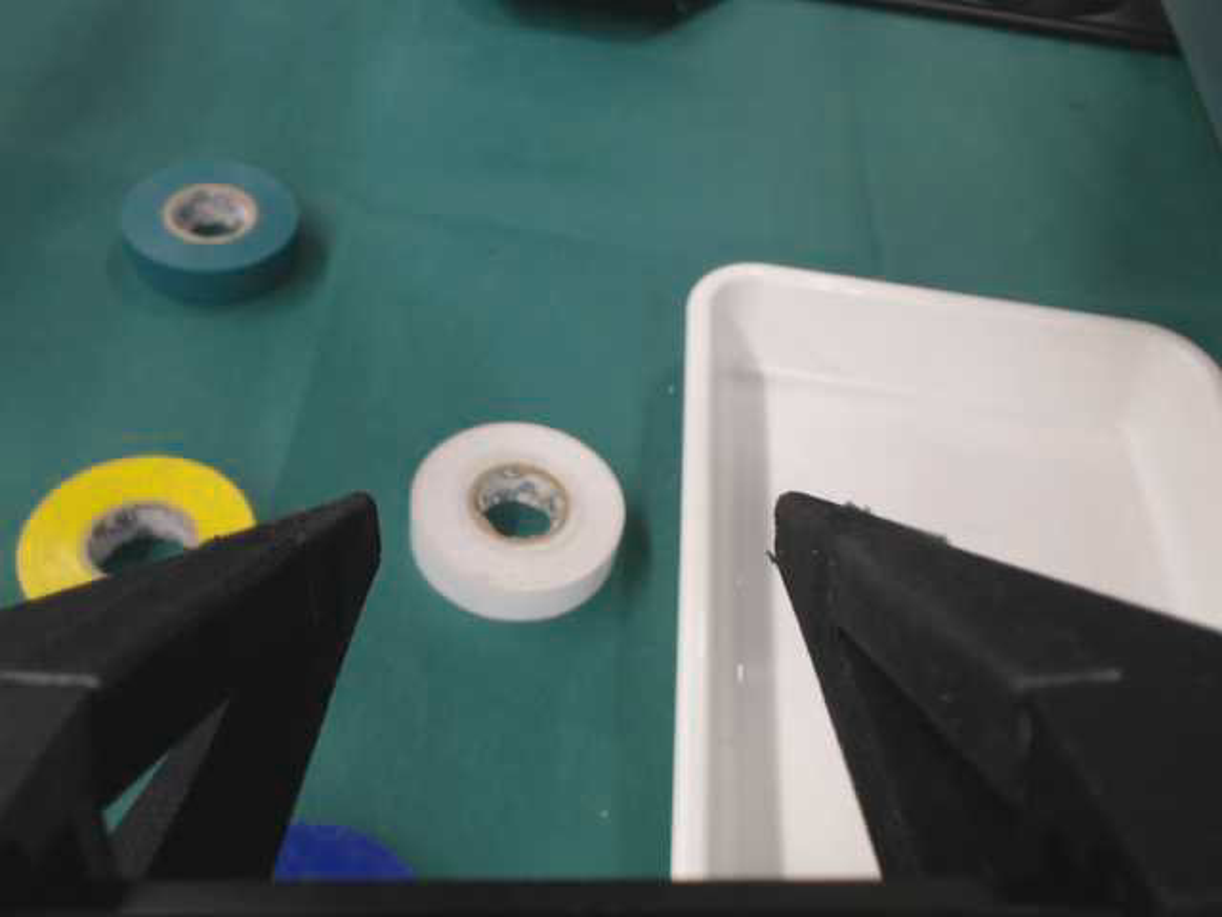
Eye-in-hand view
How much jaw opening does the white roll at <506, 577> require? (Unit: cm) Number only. 7
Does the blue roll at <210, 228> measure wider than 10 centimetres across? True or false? false
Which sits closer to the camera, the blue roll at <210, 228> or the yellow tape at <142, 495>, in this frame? yellow tape
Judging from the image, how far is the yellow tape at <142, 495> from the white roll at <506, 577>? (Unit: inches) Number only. 5
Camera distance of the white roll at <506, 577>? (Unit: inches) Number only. 16
